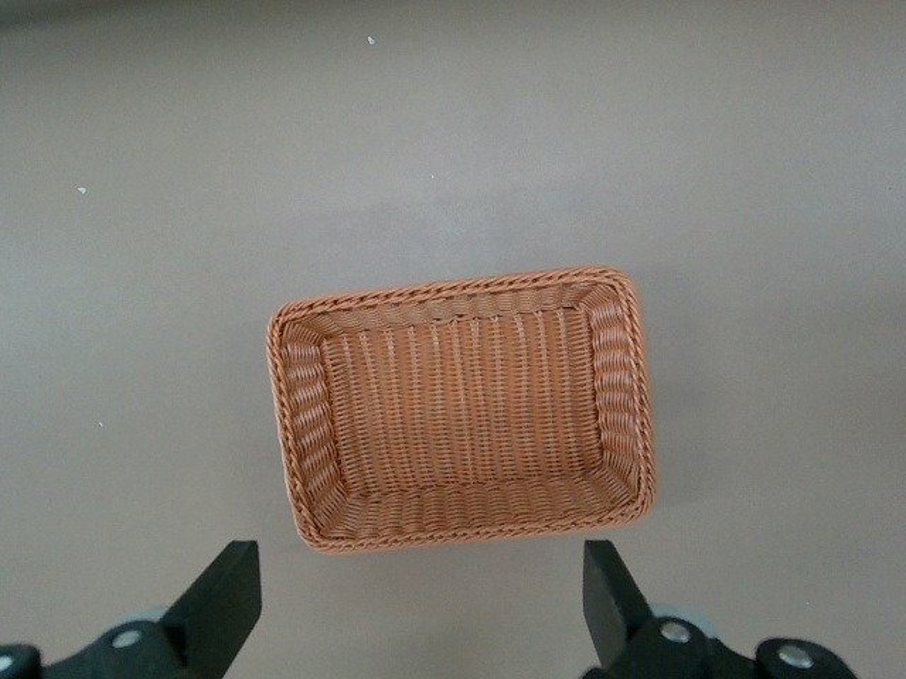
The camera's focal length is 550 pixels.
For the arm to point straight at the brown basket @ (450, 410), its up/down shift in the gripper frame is 4 cm down.
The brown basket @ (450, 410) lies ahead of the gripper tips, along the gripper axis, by 40 cm.
